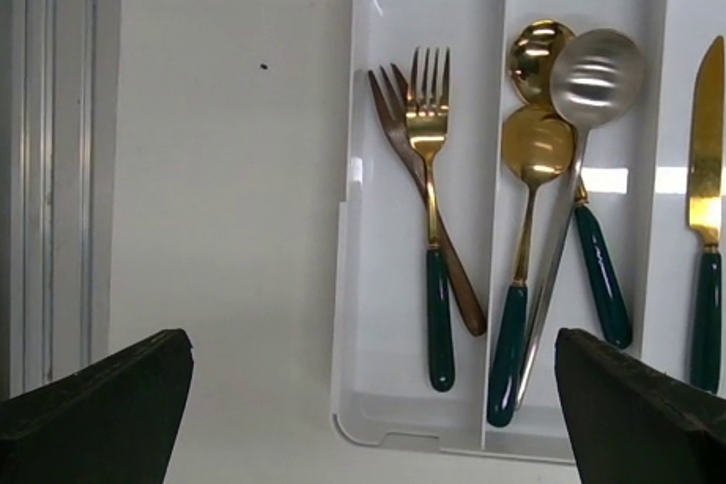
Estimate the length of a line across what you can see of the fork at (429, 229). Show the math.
Real size ≈ 19.1 cm
Endpoints: (427, 49), (432, 383)
Size in the image = √((432 − 427)² + (383 − 49)²) = 334 px
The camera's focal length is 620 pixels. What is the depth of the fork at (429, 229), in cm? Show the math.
Distance = focal length × real size / size in the image = 620 × 19.1 / 334 = 35.5 cm
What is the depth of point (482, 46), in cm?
34.8
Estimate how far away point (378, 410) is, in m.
0.371
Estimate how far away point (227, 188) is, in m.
0.382
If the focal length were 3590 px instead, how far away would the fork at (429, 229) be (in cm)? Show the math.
Distance = focal length × real size / size in the image = 3590 × 19.1 / 334 = 205.3 cm
